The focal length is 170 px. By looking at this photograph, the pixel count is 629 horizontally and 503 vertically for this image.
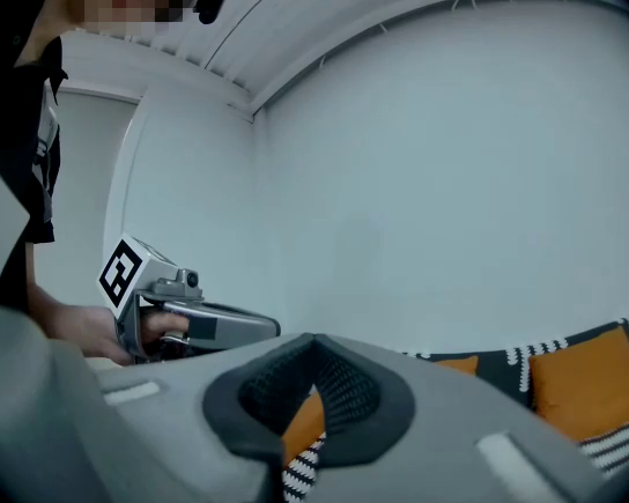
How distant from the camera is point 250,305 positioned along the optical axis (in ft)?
3.962

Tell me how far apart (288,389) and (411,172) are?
3.109ft

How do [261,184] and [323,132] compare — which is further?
[261,184]

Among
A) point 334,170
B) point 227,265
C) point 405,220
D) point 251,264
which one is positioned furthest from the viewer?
point 251,264

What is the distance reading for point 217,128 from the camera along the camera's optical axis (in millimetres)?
1161

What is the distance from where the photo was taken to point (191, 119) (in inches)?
38.93

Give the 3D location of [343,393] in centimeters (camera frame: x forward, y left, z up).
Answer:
(7.3, -1.5, -7.1)

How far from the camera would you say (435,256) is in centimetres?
69.2

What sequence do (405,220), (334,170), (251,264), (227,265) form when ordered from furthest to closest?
(251,264)
(227,265)
(334,170)
(405,220)

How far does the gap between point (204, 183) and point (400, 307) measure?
1.442 m

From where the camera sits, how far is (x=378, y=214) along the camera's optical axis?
2.811 feet

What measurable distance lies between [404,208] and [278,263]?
0.919 meters

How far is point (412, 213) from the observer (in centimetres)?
75.5

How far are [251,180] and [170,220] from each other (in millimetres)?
722

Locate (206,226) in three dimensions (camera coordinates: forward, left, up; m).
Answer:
(1.053, 0.722, 0.168)

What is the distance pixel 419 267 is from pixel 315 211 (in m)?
0.688

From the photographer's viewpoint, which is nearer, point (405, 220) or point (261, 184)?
point (405, 220)

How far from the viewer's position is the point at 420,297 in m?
0.728

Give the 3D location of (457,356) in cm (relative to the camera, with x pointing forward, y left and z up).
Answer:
(56.4, -61.8, -46.1)

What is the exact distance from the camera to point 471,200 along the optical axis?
0.588 metres

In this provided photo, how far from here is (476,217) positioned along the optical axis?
0.576 metres

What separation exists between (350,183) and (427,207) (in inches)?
17.16

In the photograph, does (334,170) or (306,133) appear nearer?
(334,170)
